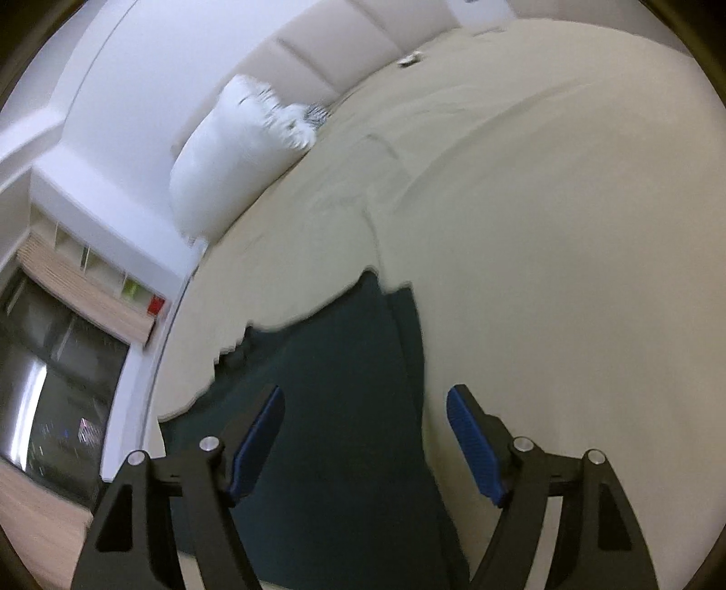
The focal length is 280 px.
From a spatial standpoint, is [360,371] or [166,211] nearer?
[360,371]

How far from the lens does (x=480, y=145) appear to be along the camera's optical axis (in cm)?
27.7

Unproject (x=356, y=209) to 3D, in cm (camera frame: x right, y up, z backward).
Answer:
(-1.3, 14.8, -38.4)

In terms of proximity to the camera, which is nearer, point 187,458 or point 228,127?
point 187,458

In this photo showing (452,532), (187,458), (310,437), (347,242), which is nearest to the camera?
(187,458)

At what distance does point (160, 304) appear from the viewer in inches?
78.14

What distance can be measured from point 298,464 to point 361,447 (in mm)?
64

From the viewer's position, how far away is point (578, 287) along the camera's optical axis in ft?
0.460

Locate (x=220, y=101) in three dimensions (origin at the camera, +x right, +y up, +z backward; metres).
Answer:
(-0.617, 0.902, -0.820)

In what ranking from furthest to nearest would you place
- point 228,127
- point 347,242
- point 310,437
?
point 228,127 → point 347,242 → point 310,437

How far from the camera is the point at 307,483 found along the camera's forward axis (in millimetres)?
185

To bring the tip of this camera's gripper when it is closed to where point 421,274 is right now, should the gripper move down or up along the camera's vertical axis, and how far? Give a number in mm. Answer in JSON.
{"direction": "up", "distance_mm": 69}

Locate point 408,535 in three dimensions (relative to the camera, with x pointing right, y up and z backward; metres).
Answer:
(0.025, -0.128, -0.123)

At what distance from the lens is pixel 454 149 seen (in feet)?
1.003

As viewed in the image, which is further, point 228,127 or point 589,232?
point 228,127

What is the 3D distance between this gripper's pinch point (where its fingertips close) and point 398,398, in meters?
0.065

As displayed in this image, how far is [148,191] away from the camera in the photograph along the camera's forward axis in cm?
154.1

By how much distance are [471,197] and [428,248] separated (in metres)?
0.071

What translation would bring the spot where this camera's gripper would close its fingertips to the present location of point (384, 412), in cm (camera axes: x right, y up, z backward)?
(1.2, -3.2, -5.7)

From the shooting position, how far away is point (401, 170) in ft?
1.185

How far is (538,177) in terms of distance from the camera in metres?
0.200

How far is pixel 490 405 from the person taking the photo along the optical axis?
146 millimetres

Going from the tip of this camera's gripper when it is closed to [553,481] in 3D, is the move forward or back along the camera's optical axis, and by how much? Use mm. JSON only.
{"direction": "back", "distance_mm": 76}

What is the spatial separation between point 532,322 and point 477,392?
0.056 metres

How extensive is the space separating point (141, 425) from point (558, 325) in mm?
1839

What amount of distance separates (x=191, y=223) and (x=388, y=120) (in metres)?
0.920

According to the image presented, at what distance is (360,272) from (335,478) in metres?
0.202
